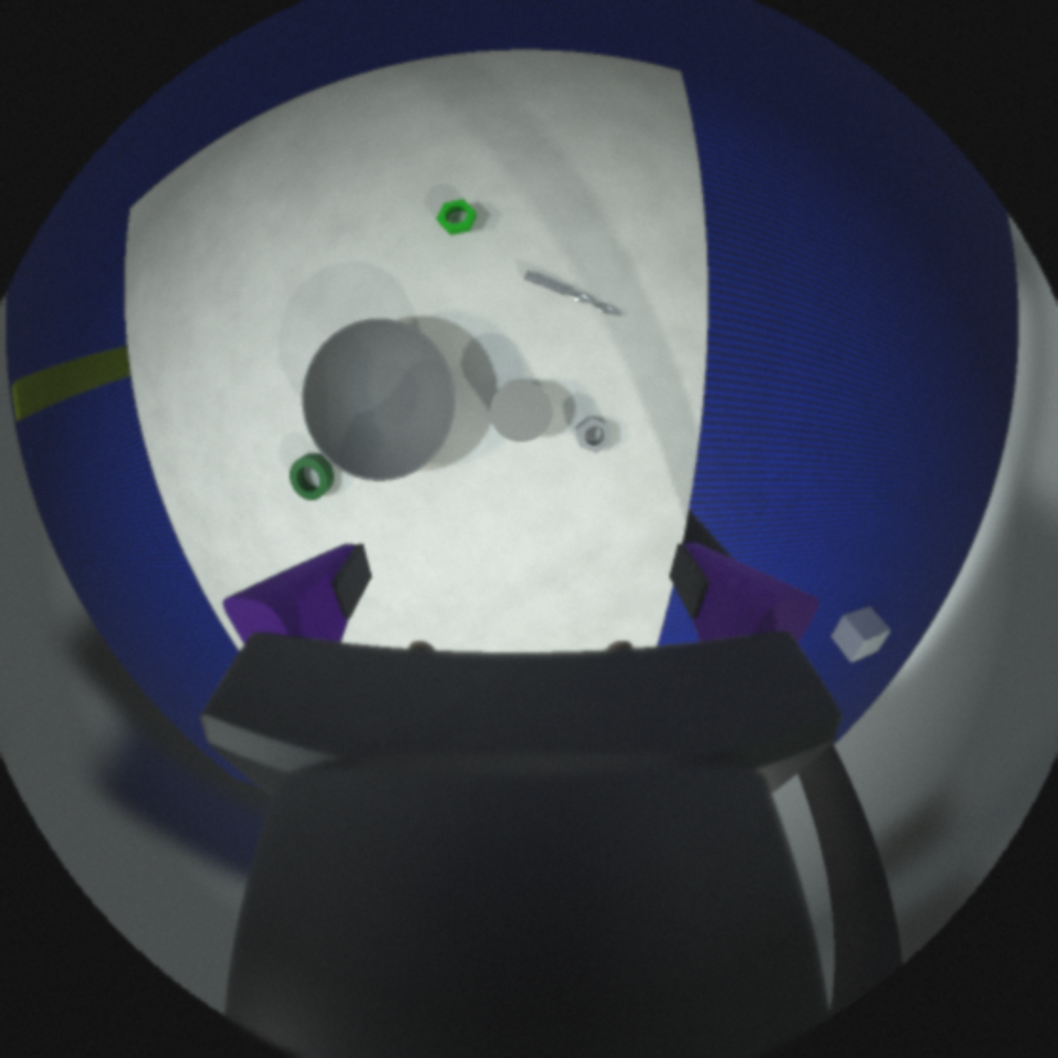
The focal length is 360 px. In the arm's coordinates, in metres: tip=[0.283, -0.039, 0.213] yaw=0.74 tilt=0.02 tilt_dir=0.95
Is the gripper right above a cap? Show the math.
Cap: pixel (520, 410)
Going straight down, the gripper lands at: (515, 412)
Gap right in the image ≈ 0.006 m
Gap up in the image ≈ 0.002 m
Image right, in the arm's axes = (cos(yaw), sin(yaw)) = (cos(0.74), sin(0.74)) = (0.738, 0.674)
Image up, in the arm's axes = (-sin(yaw), cos(yaw)) = (-0.674, 0.738)
Move = gap right × image right + gap up × image up = 0.006 × (0.738, 0.674) + 0.002 × (-0.674, 0.738) = (0.003, 0.006) m
New position = tip + move = (0.283, -0.039) + (0.003, 0.006) = (0.286, -0.033) m
Length of the move = √(0.003² + 0.006²) = 0.007 m
Lined up (within 0.02 m)? 0.007 < 0.02, so yes
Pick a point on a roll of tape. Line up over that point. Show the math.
Roll of tape: pixel (305, 484)
Going straight down, the gripper lands at: (515, 412)
Gap right in the image ≈ -0.248 m
Gap up in the image ≈ -0.071 m
Image right, in the arm's axes = (cos(yaw), sin(yaw)) = (cos(0.74), sin(0.74)) = (0.738, 0.674)
Image up, in the arm's axes = (-sin(yaw), cos(yaw)) = (-0.674, 0.738)
Move = gap right × image right + gap up × image up = -0.248 × (0.738, 0.674) + (-0.071) × (-0.674, 0.738) = (-0.135, -0.220) m
New position = tip + move = (0.283, -0.039) + (-0.135, -0.220) = (0.148, -0.259) m
Length of the move = √((-0.135)² + (-0.220)²) = 0.258 m
Lined up before moving (within 0.02 m)? 0.258 ≥ 0.02, so no
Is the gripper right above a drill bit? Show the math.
Drill bit: pixel (563, 290)
Going straight down, the gripper lands at: (515, 412)
Gap right in the image ≈ 0.045 m
Gap up in the image ≈ 0.119 m
Image right, in the arm's axes = (cos(yaw), sin(yaw)) = (cos(0.74), sin(0.74)) = (0.738, 0.674)
Image up, in the arm's axes = (-sin(yaw), cos(yaw)) = (-0.674, 0.738)
Move = gap right × image right + gap up × image up = 0.045 × (0.738, 0.674) + 0.119 × (-0.674, 0.738) = (-0.047, 0.118) m
New position = tip + move = (0.283, -0.039) + (-0.047, 0.118) = (0.236, 0.079) m
Length of the move = √((-0.047)² + 0.118²) = 0.127 m
Lined up (within 0.02 m)? 0.127 ≥ 0.02, so no
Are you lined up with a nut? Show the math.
Nut: pixel (596, 443)
Going straight down, the gripper lands at: (515, 412)
Gap right in the image ≈ 0.084 m
Gap up in the image ≈ -0.034 m
Image right, in the arm's axes = (cos(yaw), sin(yaw)) = (cos(0.74), sin(0.74)) = (0.738, 0.674)
Image up, in the arm's axes = (-sin(yaw), cos(yaw)) = (-0.674, 0.738)
Move = gap right × image right + gap up × image up = 0.084 × (0.738, 0.674) + (-0.034) × (-0.674, 0.738) = (0.085, 0.032) m
New position = tip + move = (0.283, -0.039) + (0.085, 0.032) = (0.368, -0.007) m
Length of the move = √(0.085² + 0.032²) = 0.091 m
Lined up (within 0.02 m)? 0.091 ≥ 0.02, so no
